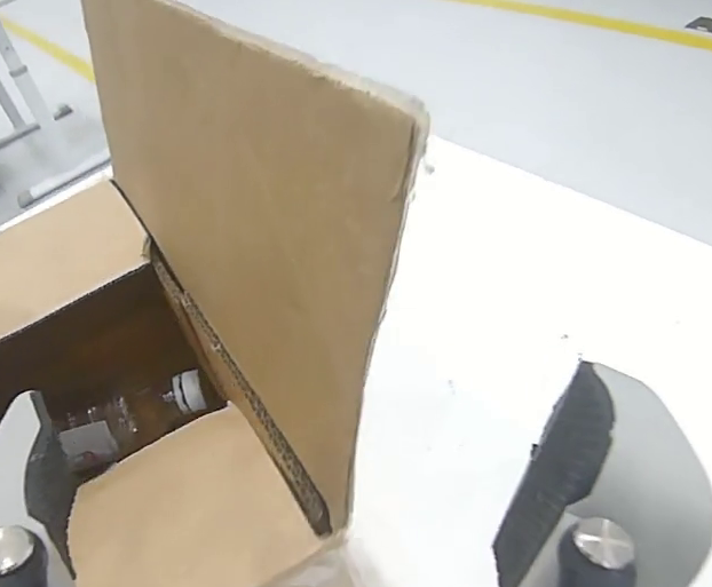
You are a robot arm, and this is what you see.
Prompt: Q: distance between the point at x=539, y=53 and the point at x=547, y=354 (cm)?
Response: 221.6 cm

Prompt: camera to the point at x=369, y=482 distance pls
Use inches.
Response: 13.5 in

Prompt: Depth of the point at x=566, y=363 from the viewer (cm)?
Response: 39.4 cm

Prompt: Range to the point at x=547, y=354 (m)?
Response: 0.402 m

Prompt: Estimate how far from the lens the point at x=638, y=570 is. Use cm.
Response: 7.4 cm

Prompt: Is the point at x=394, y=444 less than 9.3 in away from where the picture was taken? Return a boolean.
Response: false

